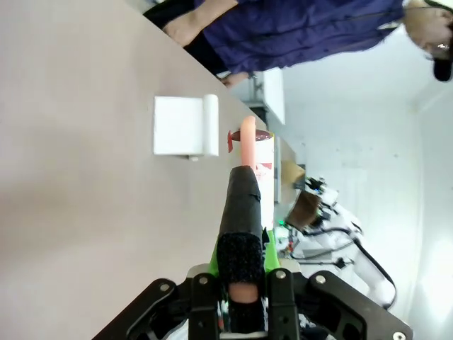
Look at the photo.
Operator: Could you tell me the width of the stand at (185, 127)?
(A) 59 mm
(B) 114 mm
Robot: (B)
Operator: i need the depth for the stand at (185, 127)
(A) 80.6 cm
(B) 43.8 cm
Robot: (B)
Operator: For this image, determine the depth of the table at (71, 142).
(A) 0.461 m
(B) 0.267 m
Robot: (B)
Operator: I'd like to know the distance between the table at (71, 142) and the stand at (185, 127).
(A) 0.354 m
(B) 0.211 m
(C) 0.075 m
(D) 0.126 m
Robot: (B)
